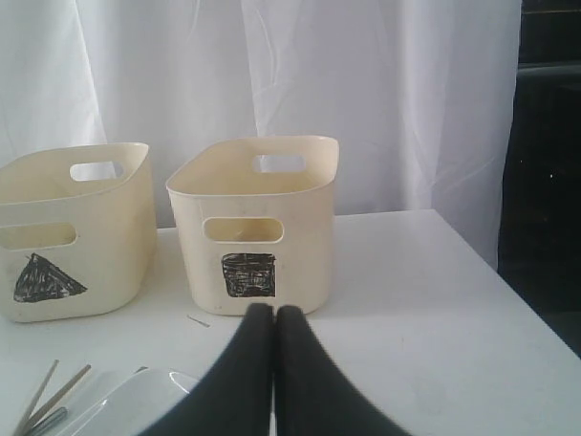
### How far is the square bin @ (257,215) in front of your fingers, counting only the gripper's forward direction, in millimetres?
327 millimetres

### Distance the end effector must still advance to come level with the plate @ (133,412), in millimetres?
220 millimetres

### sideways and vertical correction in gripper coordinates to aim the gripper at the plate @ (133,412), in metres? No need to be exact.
left: 0.12 metres; down: 0.23 metres

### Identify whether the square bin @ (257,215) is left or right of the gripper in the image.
left

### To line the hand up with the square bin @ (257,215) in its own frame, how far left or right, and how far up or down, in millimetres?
left: 12 millimetres; down: 90 millimetres

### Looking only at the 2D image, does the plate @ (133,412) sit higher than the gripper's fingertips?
no

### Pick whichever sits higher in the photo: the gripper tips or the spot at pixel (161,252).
the spot at pixel (161,252)

